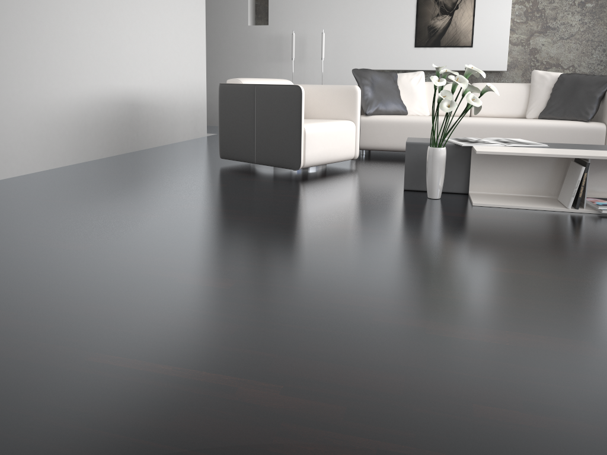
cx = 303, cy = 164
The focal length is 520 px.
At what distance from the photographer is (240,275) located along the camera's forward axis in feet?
6.05

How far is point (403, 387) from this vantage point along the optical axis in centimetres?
118

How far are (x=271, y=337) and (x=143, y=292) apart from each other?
0.52m

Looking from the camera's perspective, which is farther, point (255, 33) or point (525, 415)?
point (255, 33)

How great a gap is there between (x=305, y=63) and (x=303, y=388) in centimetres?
657

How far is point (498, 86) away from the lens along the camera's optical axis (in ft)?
17.0

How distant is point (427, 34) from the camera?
694 cm

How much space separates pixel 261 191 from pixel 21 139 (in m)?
1.78

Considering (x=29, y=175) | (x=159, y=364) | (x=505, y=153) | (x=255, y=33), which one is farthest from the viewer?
(x=255, y=33)

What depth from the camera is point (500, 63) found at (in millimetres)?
6759

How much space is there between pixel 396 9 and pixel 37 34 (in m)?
4.69

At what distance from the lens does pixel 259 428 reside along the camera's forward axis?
40.5 inches

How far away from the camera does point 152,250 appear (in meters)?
2.10

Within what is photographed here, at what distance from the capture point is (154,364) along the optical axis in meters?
1.26

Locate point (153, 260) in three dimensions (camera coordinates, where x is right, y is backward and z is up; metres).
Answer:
(-0.57, -1.98, -0.36)

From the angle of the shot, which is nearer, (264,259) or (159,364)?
(159,364)

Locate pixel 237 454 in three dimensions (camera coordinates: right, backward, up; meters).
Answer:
(-0.12, -0.96, -0.53)

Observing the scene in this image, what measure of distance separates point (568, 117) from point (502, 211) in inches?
90.8

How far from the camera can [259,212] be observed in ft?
8.98

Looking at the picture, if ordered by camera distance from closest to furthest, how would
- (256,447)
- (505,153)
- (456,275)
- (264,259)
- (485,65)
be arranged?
(256,447) < (456,275) < (264,259) < (505,153) < (485,65)

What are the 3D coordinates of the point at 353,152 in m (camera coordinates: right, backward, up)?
(0.41, -4.24, 0.10)

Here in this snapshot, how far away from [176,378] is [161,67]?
4573mm

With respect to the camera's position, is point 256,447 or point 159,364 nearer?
point 256,447
